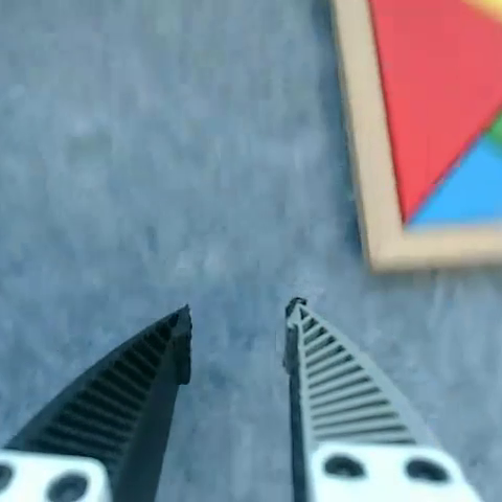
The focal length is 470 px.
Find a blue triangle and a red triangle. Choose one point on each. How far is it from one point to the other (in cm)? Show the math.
Blue triangle: at (488, 187), depth ≈ 12.8 cm
Red triangle: at (454, 65), depth ≈ 13.4 cm
Offset across the image ≈ 3.6 cm
Depth offset = 13.4 − 12.8 = 0.6 cm
Distance = √(offset across the image² + depth offset²) = √(3.6² + 0.6²) = 3.6 cm
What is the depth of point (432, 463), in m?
0.074
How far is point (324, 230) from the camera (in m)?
0.137
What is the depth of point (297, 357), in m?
0.104
